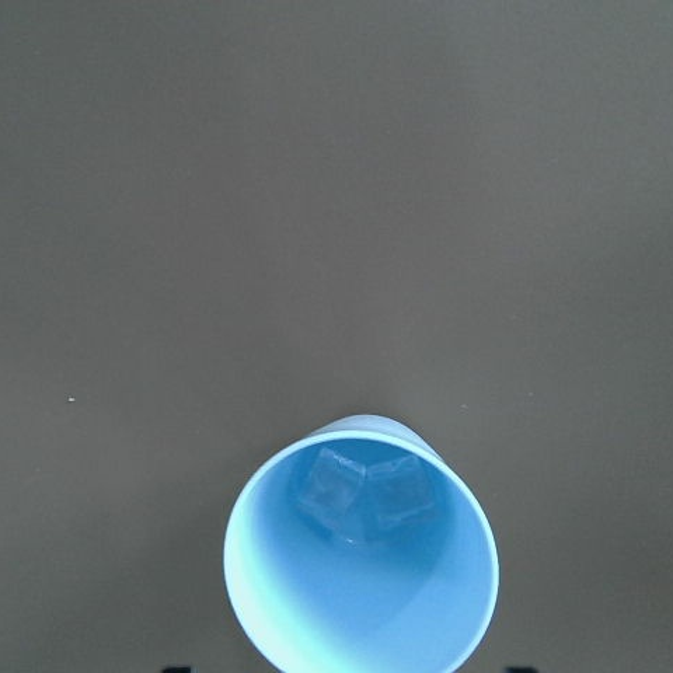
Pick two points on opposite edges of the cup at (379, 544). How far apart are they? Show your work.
Physical size ≈ 7.7 cm
Edge pixels: (225, 544), (495, 544)
Size in pixels = 495 - 225 = 270 px
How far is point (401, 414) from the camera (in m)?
0.26
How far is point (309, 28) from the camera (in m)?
0.26
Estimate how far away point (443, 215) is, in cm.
25.3
